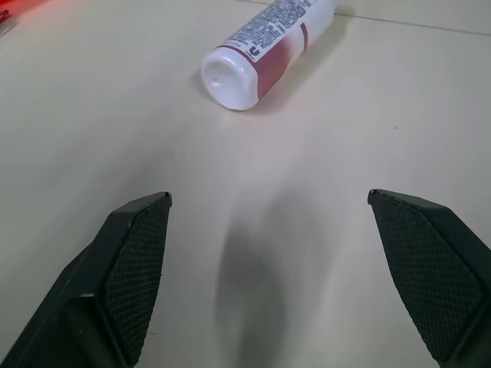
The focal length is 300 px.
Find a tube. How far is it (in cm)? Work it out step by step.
Position in the image: (265, 50)
Edges: (248, 22), (290, 65)
Size in the image = sqrt((290 - 248)**2 + (65 - 22)**2) = 60 px
Physical size ~ 3.6 cm
Distance from the camera = focal length * physical size / size in the image = 300 * 3.6 / 60 = 18.0 cm
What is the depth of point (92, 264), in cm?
6.0
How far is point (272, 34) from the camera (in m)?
0.181
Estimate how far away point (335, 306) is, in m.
0.122
